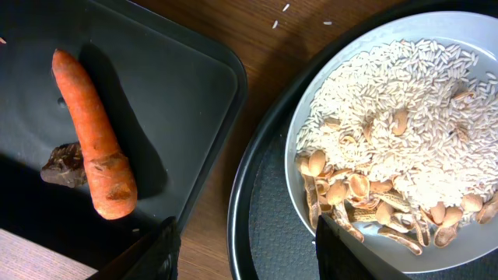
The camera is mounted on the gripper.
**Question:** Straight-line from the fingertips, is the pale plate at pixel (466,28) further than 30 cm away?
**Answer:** no

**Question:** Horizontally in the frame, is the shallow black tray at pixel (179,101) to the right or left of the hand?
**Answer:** left

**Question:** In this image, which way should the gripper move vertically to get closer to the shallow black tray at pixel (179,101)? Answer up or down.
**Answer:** up

